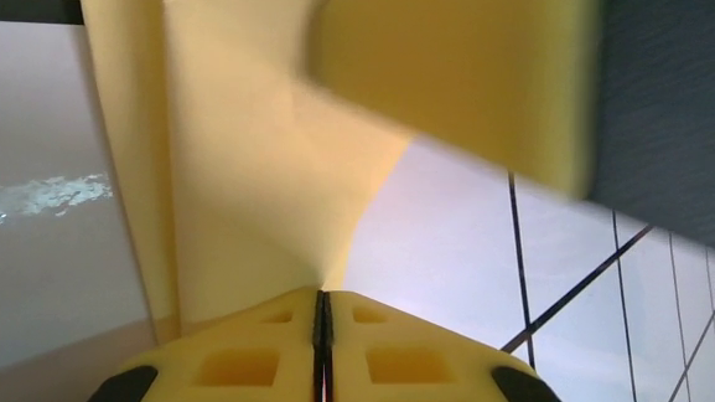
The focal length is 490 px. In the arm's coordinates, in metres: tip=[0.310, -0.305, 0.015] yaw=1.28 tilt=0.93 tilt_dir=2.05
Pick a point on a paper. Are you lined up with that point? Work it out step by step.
Paper: at (257, 82)
Spot straight below the gripper: (294, 306)
Gap right in the image ~ -0.018 m
Gap up in the image ~ 0.043 m
Image right, in the arm's axes = (cos(yaw), sin(yaw)) = (cos(1.28), sin(1.28)) = (0.287, 0.958)
Image up, in the arm's axes = (-sin(yaw), cos(yaw)) = (-0.958, 0.287)
Move = gap right * image right + gap up * image up = -0.018 * (0.287, 0.958) + 0.043 * (-0.958, 0.287) = (-0.046, -0.005) m
New position = tip + move = (0.310, -0.305) + (-0.046, -0.005) = (0.264, -0.310) m
Distance to move = sqrt((-0.046)**2 + (-0.005)**2) = 0.046 m
Lined up (within 0.02 m)? 0.046 >= 0.02, so no
